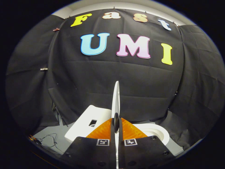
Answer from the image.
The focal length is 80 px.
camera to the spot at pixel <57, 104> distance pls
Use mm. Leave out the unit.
923
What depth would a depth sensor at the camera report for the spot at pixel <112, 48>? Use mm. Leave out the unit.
736
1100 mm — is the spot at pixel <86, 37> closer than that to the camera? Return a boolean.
true
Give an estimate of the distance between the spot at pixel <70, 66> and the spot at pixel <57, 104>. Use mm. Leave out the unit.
721
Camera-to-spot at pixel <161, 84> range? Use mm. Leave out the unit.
794
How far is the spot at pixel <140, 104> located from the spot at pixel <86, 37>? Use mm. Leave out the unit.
1209
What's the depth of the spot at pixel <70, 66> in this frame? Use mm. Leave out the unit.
832
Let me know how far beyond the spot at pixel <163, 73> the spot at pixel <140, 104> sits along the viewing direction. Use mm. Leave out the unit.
155
